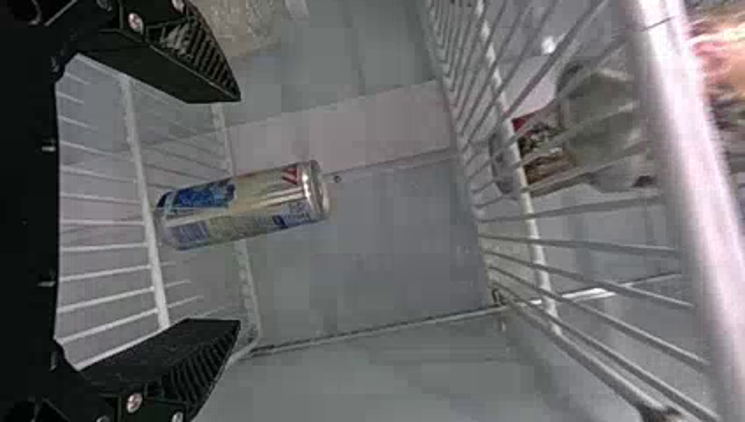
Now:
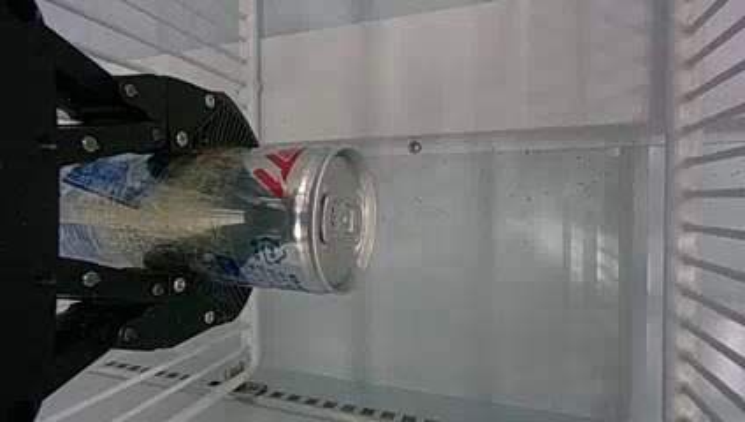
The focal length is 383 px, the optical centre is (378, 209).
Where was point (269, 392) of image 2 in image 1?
[277, 345]
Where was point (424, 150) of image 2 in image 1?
[342, 180]
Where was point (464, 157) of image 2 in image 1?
[366, 179]
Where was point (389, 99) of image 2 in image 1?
[317, 154]
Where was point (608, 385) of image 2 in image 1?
[464, 283]
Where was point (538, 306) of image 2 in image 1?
[421, 251]
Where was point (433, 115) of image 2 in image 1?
[344, 159]
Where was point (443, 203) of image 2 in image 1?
[359, 207]
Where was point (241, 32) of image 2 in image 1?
[215, 125]
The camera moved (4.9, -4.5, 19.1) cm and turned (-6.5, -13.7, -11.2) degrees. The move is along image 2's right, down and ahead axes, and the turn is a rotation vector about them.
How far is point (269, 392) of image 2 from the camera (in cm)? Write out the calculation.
Match in image 1: (277, 345)
Lens distortion: small
Corrected for the turn = (277, 345) rotated by (6.5, 13.7, 11.2) degrees = (353, 282)
Shift in y = 282 - 392 = -110 px
Pixels from centre = 282 - 209 = 73 px
Depth = (focal length * move down - pixels from centre * move ahead) / shift = (383 * (-4.5) - 73 * 19.1) / (-110) = (-1723.5 - 1394.3) / (-110) = -3117.8 / (-110) = 28.3 cm
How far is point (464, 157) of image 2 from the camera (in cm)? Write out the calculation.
Match in image 1: (366, 179)
Lens distortion: small
Corrected for the turn = (366, 179) rotated by (6.5, 13.7, 11.2) degrees = (470, 141)
Shift in y = 141 - 157 = -16 px
Pixels from centre = 141 - 209 = -68 px
Depth = (focal length * move down - pixels from centre * move ahead) / shift = (383 * (-4.5) - (-68) * 19.1) / (-16) = (-1723.5 - (-1298.8)) / (-16) = -424.7 / (-16) = 26.5 cm
